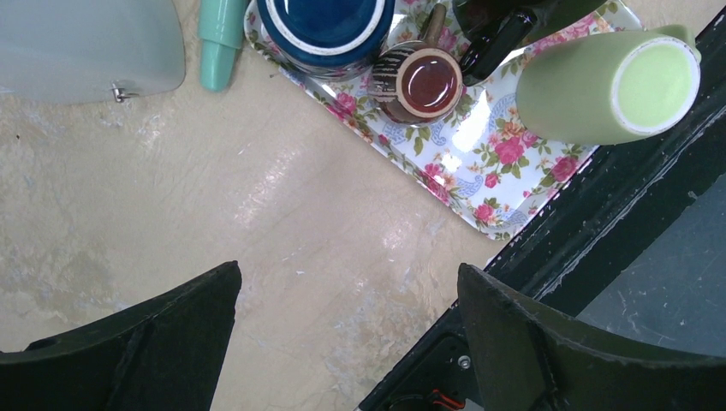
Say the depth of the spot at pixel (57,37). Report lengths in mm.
190

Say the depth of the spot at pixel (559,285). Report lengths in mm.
364

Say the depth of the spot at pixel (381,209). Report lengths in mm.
339

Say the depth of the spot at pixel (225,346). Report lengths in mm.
130

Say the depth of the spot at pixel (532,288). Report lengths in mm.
367

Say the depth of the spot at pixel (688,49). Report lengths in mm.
215

